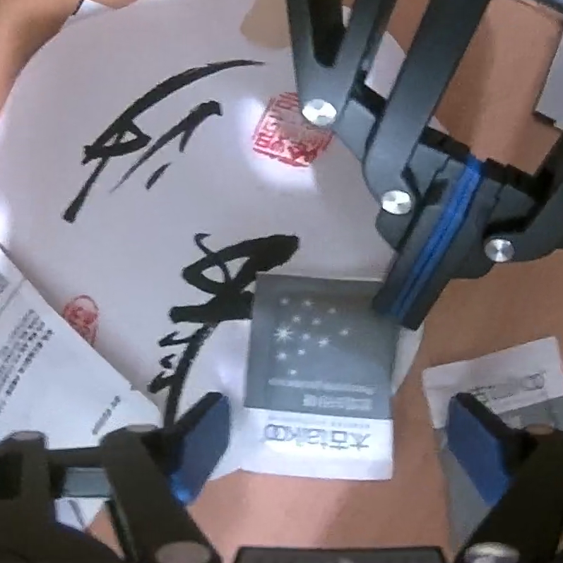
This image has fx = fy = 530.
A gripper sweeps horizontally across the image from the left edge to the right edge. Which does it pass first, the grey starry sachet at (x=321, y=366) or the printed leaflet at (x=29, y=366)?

the printed leaflet

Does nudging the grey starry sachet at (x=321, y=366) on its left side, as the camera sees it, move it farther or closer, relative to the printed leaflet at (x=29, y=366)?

farther

